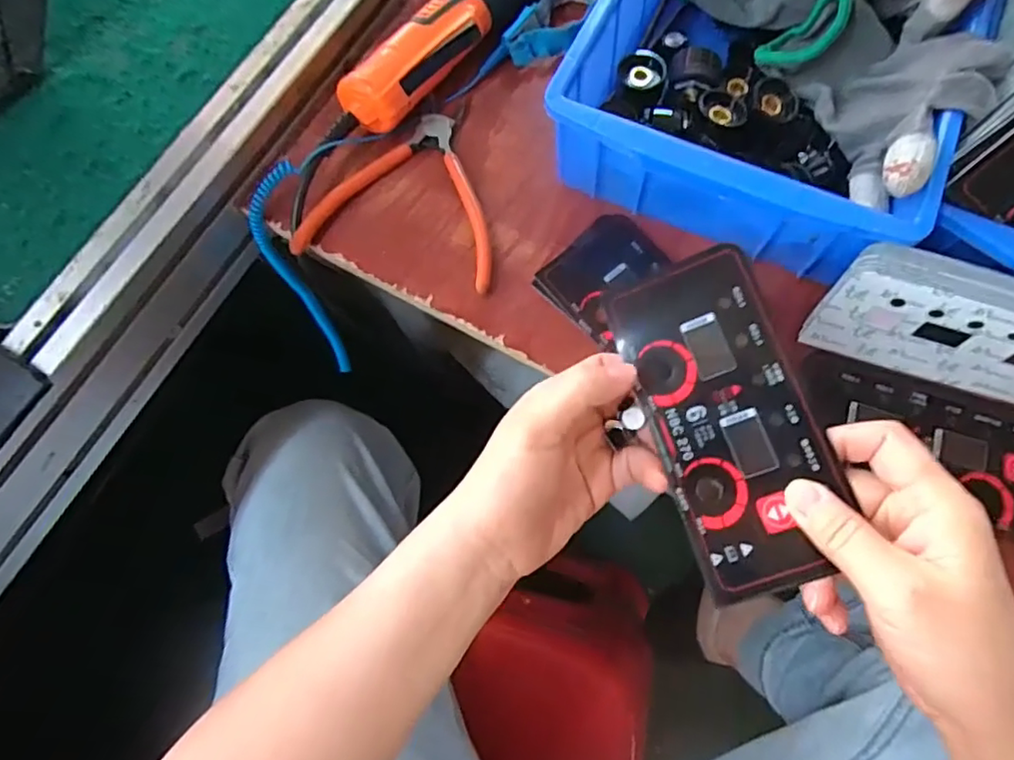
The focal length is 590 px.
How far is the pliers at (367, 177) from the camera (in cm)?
38.4
